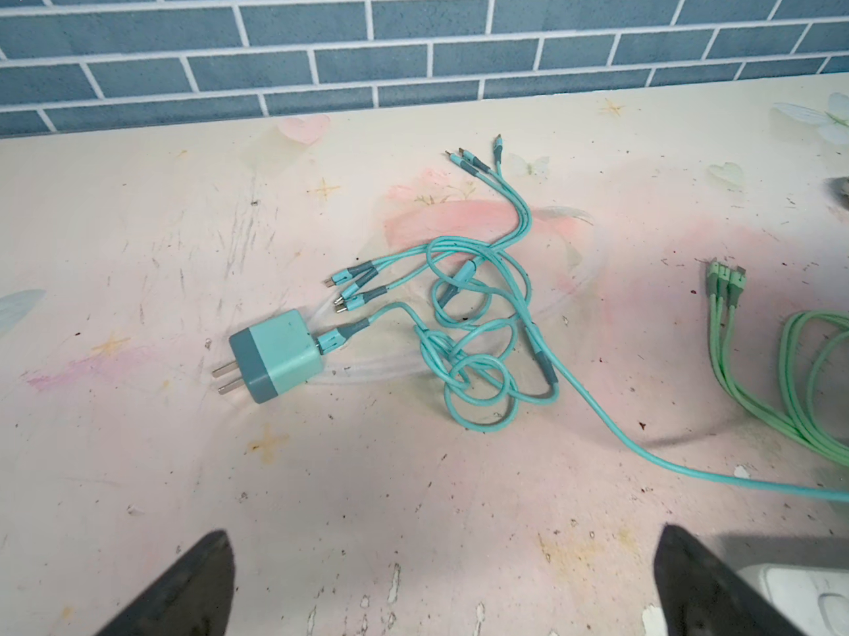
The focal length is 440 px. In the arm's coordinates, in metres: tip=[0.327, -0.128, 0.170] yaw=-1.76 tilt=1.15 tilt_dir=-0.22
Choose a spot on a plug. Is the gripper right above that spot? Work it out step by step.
Plug: pixel (275, 362)
Where the gripper would land: (418, 621)
Error right in the picture ≈ -0.090 m
Error up in the picture ≈ 0.120 m
Picture right, in the arm's axes = (cos(yaw), sin(yaw)) = (cos(-1.76), sin(-1.76)) = (-0.188, -0.982)
Picture up, in the arm's axes = (-sin(yaw), cos(yaw)) = (0.982, -0.188)
Move = error right × picture right + error up × picture up = -0.090 × (-0.188, -0.982) + 0.120 × (0.982, -0.188) = (0.135, 0.066) m
Goal = tip + move = (0.327, -0.128) + (0.135, 0.066) = (0.462, -0.062) m
Distance to move = √(0.135² + 0.066²) = 0.150 m
Lined up (within 0.02 m)? 0.150 ≥ 0.02, so no
